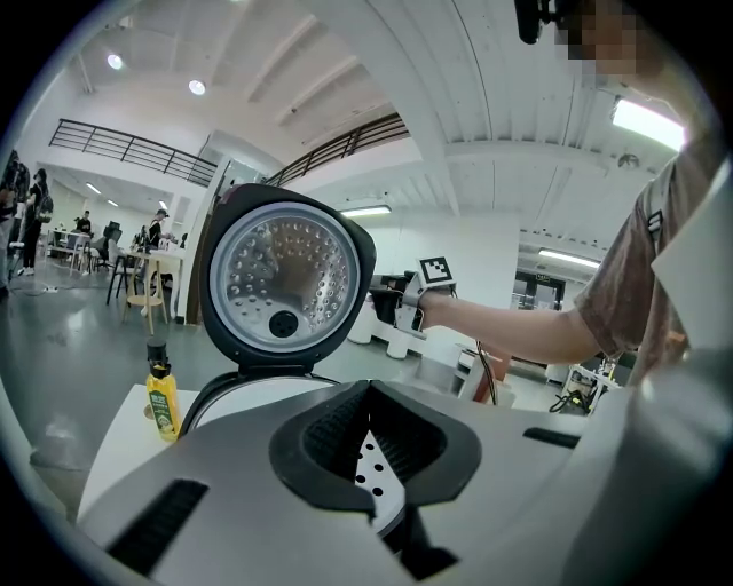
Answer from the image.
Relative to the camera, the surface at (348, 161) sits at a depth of 2194 mm.
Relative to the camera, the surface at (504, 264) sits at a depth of 2087 mm.
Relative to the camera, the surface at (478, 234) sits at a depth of 2310 mm.
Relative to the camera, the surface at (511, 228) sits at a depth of 2031 mm.
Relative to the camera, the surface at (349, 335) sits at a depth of 2804 mm.
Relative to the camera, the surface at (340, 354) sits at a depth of 2164 mm.
